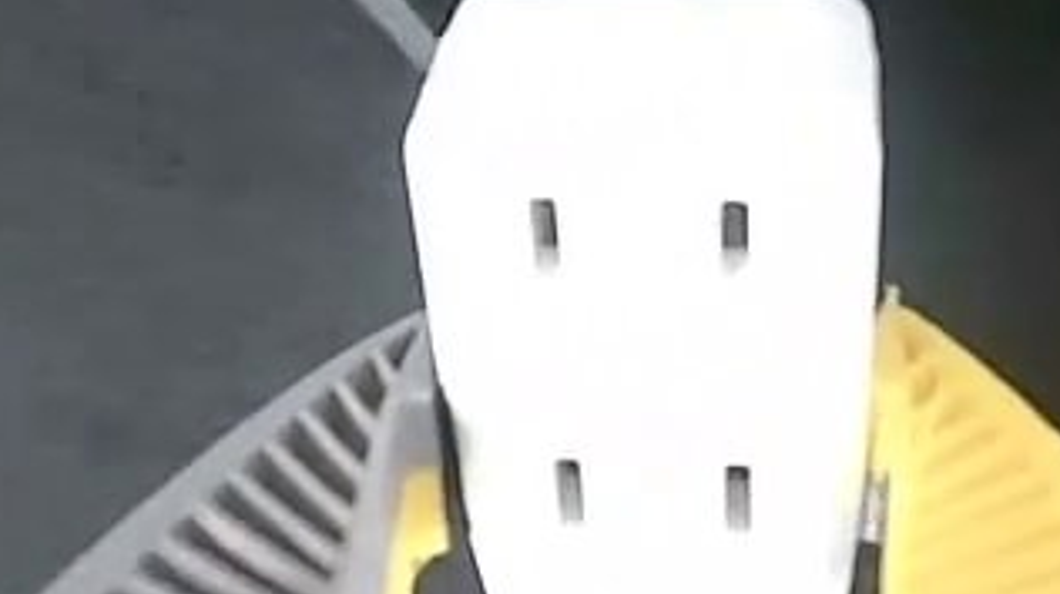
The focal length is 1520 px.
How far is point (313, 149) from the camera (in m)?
0.150
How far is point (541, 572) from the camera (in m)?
0.124
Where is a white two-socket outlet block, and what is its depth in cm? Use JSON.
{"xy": [639, 159], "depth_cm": 10.2}
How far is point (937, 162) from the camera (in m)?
0.150
